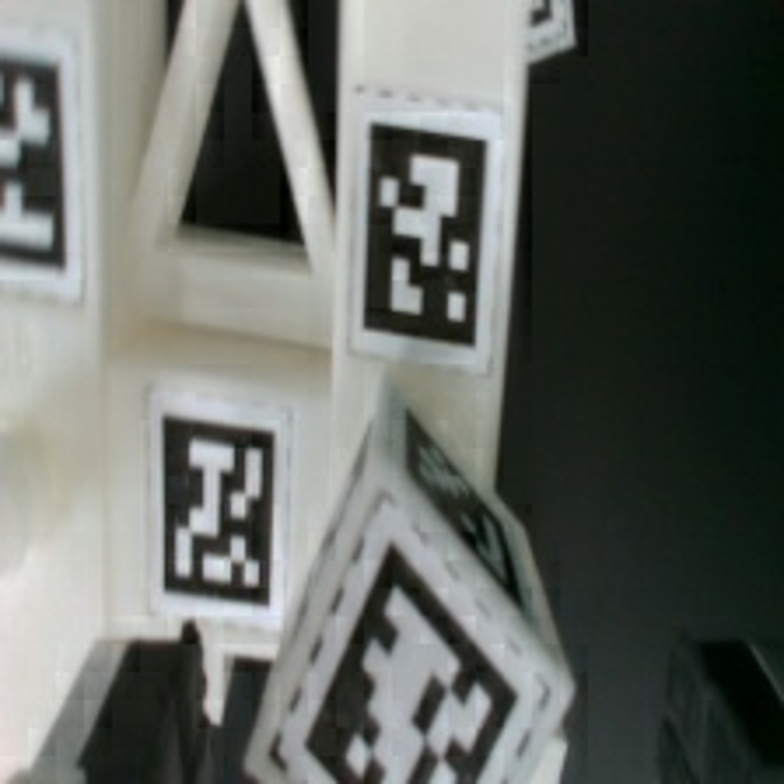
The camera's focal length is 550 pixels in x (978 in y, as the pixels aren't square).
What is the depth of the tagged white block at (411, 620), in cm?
6.5
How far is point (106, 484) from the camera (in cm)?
9.8
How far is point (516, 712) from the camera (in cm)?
7.0
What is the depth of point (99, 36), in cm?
8.8
